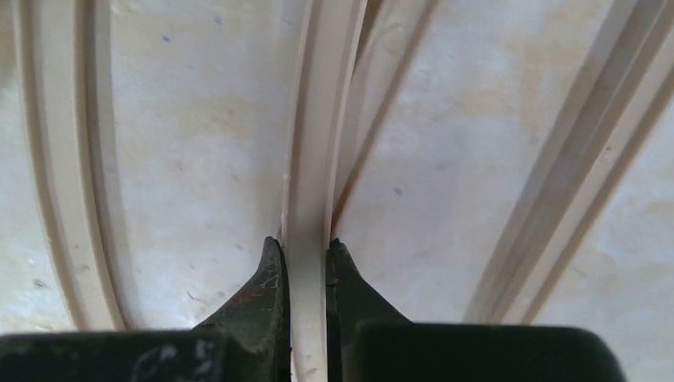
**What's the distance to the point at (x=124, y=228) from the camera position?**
I'd estimate 146 mm.

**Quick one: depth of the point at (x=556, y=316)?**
It's 183 mm away.

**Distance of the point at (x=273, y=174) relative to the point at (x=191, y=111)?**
About 33 mm, straight-line.

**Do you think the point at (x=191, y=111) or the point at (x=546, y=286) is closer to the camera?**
The point at (x=191, y=111), I think.

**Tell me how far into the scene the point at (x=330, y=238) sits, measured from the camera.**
About 155 mm from the camera.

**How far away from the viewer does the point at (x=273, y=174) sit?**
It's 143 mm away.

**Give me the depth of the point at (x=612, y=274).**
Roughly 176 mm.

